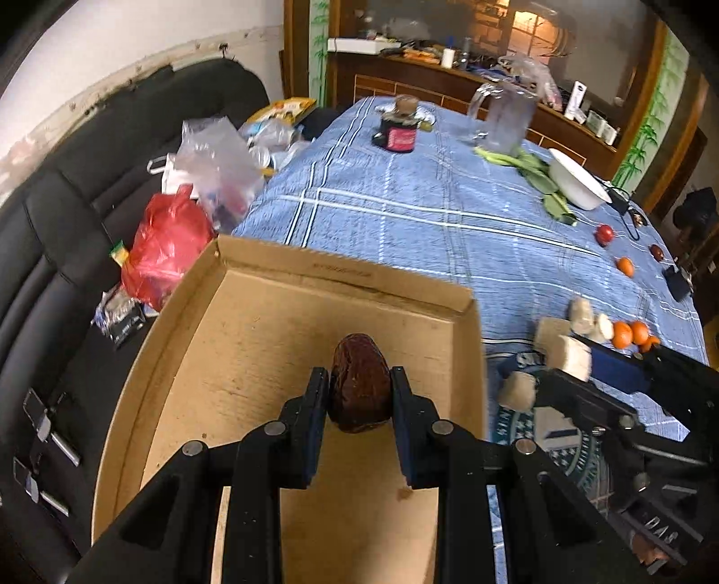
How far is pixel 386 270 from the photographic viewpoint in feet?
0.632

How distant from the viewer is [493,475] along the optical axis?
0.205ft

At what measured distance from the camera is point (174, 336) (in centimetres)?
16.0

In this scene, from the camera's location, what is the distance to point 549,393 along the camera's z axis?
99mm

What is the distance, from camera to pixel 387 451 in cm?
15.4

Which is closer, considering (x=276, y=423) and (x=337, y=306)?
(x=276, y=423)

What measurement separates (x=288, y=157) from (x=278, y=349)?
800mm

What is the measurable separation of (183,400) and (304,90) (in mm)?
1517

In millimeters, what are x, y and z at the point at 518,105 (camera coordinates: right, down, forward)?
(263, -326, 311)

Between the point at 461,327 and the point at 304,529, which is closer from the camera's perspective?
the point at 304,529

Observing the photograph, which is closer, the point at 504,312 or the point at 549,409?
the point at 549,409

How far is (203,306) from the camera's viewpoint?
188 millimetres

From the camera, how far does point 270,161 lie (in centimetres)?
76.3

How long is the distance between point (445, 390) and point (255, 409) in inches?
5.08

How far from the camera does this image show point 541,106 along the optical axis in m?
0.606

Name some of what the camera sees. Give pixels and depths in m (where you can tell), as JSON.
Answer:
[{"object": "black sofa", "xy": [90, 189]}, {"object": "cardboard box", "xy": [252, 342], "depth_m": 0.183}, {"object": "dark brown wrinkled fruit", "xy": [360, 387], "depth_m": 0.106}, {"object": "white bowl", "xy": [578, 182], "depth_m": 0.316}, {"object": "red plastic bag", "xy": [166, 243], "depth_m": 0.452}, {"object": "cork", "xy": [406, 105], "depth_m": 0.308}]

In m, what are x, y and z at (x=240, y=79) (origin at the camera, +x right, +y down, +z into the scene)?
(-0.481, -0.911, 0.770)

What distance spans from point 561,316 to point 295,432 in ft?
0.906
